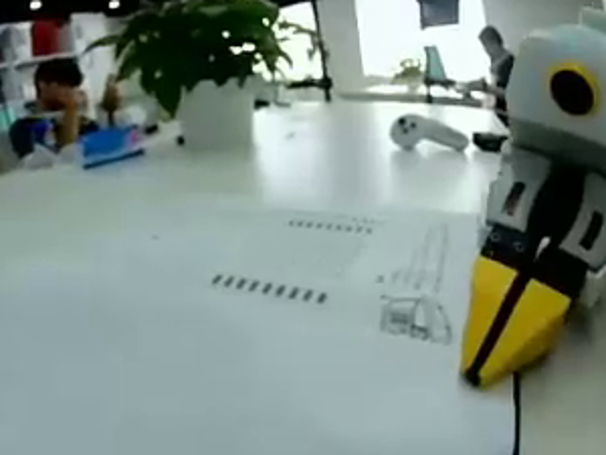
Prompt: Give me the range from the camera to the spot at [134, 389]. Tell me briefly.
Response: Around 15.6 cm.

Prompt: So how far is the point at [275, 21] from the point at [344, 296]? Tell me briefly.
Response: I get 60.4 cm.

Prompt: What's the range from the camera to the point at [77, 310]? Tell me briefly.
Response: Its depth is about 21.9 cm.

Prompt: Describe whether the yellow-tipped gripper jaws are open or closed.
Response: The yellow-tipped jaws are closed together.

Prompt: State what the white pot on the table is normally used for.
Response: It is normally used for holding a growing plant.

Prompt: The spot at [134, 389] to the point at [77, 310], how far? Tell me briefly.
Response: Best guess: 9.1 cm.

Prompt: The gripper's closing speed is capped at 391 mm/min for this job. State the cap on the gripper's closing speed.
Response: 391 mm/min

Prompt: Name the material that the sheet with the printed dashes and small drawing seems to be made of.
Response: paper

